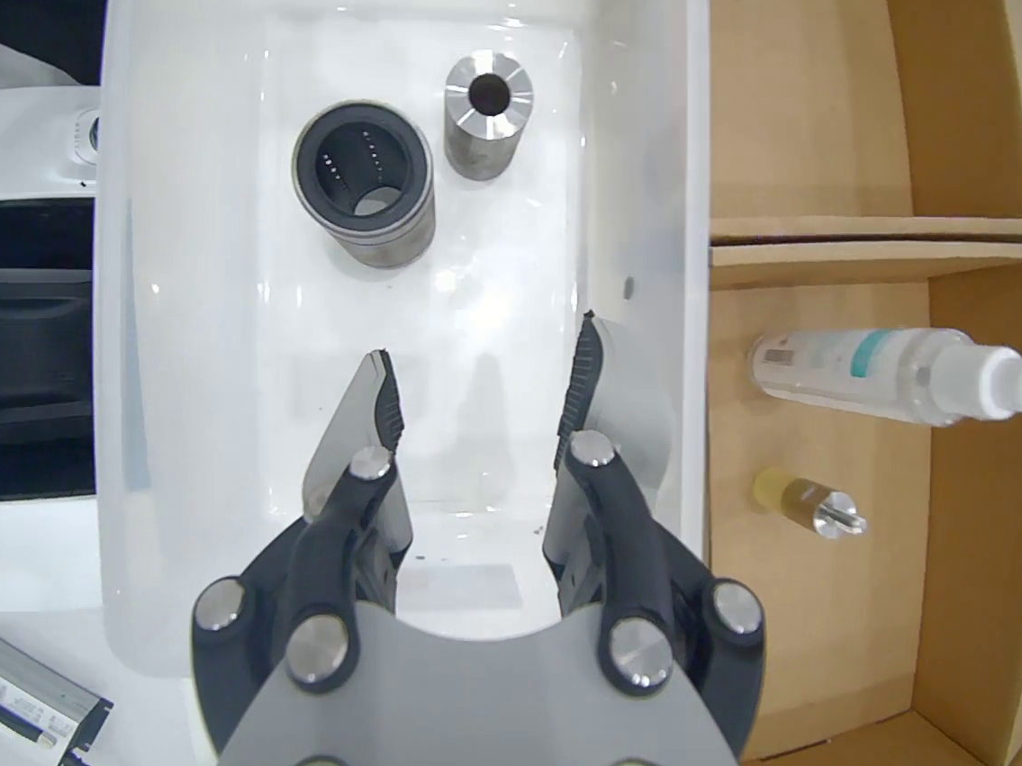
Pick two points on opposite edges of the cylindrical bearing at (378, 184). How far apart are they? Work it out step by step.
True size ≈ 4.9 cm
Edge pixels: (294, 184), (431, 184)
Size in pixels = 431 - 294 = 137 px
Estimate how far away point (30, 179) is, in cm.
39.5
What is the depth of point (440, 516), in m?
0.234
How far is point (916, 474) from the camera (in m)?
0.265
